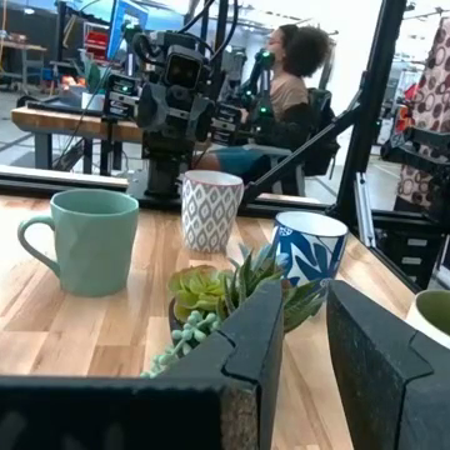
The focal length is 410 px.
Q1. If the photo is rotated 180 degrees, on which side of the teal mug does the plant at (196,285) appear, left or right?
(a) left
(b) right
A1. (a)

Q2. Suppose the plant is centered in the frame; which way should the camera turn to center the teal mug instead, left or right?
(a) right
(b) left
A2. (b)

